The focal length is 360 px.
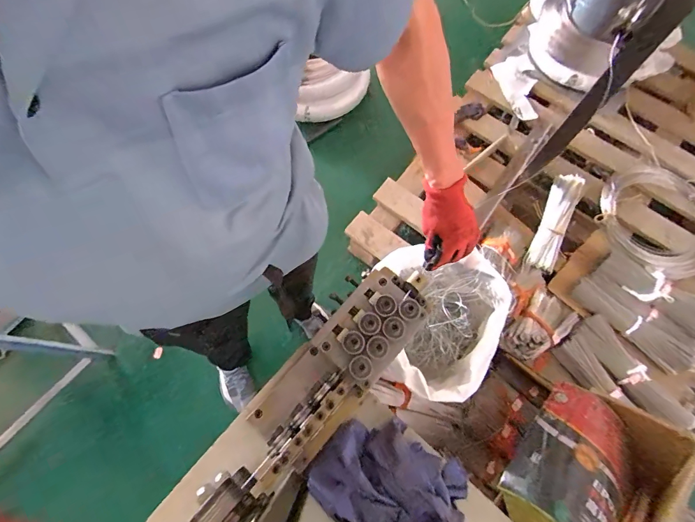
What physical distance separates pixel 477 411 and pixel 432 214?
2.580 feet

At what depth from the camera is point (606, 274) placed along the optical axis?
1058 mm

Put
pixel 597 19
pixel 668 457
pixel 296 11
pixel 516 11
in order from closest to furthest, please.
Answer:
1. pixel 296 11
2. pixel 668 457
3. pixel 597 19
4. pixel 516 11

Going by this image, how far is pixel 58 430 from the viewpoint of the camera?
1.01m

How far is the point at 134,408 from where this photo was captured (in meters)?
1.12

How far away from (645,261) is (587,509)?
0.71 m

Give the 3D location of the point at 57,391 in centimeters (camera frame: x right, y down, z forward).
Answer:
(-84.2, 37.9, 105.8)

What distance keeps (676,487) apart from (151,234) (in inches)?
40.34

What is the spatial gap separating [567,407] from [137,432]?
3.897 ft

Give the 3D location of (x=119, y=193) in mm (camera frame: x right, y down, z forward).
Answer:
(-140, -42, 224)

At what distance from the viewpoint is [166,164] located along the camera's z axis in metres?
0.23

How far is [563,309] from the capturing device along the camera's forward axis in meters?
1.06

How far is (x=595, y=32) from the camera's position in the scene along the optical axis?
1.18m

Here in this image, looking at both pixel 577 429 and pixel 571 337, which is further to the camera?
pixel 571 337

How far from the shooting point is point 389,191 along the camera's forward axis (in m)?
1.23

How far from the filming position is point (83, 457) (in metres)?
1.01

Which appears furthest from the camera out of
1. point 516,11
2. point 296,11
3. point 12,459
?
point 516,11

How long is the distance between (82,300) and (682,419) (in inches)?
48.23

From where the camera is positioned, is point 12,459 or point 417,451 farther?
point 12,459

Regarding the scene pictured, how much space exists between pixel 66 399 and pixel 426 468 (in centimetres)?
107.1

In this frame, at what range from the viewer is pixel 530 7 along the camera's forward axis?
1468 millimetres

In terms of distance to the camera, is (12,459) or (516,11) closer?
(12,459)

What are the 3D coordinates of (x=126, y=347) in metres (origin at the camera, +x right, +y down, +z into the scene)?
(-0.724, 0.283, 1.194)
